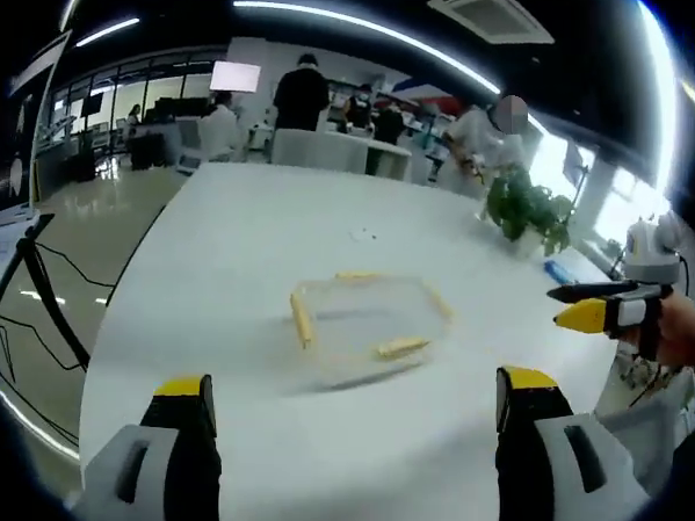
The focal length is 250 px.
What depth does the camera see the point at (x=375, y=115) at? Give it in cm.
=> 425.1 centimeters
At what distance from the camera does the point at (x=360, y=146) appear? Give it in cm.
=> 105.5 centimeters
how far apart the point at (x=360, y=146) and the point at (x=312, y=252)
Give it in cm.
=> 79.6 centimeters
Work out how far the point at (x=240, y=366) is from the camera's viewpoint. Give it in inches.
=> 9.3 inches
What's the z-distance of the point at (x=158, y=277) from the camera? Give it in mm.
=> 302 millimeters
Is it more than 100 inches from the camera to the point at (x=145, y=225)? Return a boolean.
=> false
